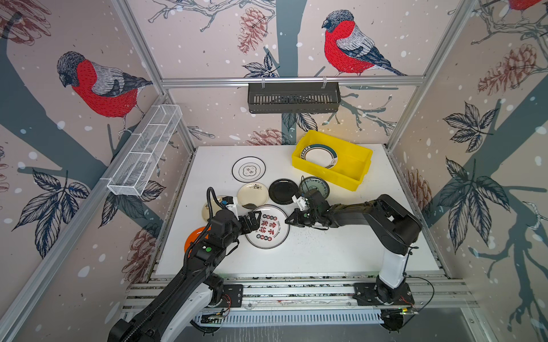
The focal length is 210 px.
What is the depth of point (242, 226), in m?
0.728
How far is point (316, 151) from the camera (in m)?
1.192
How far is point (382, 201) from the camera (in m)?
0.574
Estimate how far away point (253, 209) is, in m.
0.962
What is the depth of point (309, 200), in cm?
79.1
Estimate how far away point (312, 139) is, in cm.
121.8
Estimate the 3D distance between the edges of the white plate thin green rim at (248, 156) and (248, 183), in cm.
16.6
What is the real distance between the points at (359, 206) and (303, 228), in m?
0.369
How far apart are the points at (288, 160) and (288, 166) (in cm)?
6.1
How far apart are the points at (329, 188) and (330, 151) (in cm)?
24.1
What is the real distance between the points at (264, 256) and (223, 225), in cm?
32.7
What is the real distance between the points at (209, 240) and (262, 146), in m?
0.736
